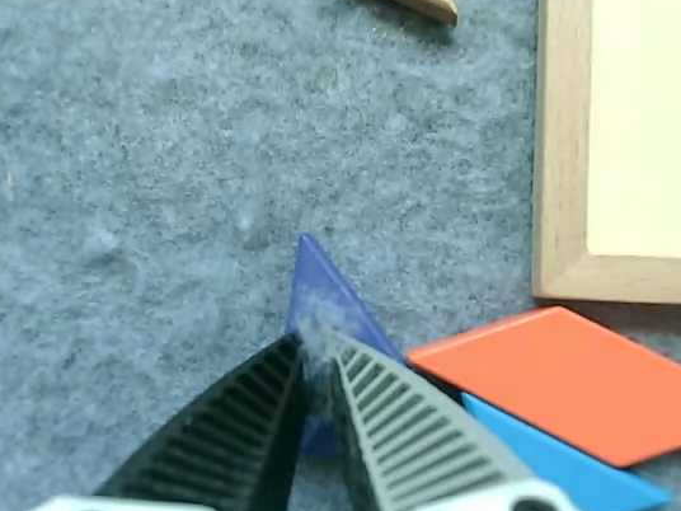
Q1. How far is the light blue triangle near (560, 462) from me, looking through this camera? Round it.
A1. Estimated at 12cm.

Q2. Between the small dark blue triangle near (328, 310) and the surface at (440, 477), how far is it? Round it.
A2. Roughly 5cm.

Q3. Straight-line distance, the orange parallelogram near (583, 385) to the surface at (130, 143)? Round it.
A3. I get 12cm.

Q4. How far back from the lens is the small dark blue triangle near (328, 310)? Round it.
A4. 12cm, roughly.

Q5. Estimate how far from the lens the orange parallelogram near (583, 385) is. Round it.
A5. About 12cm.

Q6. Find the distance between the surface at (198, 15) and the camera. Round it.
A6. That's 14cm.

